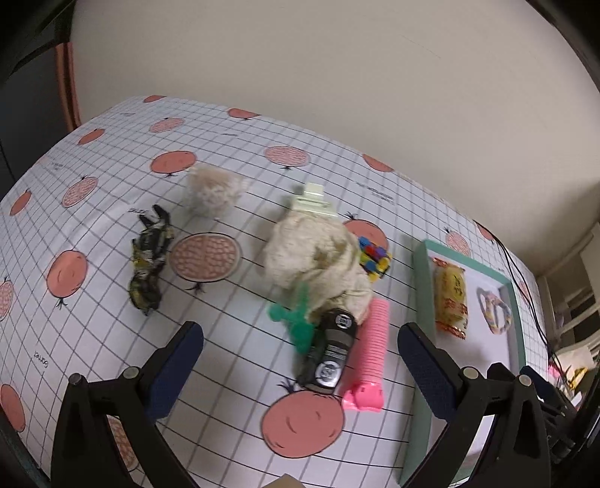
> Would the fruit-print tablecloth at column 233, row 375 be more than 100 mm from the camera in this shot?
yep
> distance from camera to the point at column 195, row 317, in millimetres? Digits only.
182
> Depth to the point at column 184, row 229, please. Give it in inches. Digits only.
9.0
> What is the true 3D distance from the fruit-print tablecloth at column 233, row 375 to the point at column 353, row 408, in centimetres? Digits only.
10.8
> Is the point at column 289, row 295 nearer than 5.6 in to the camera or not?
nope
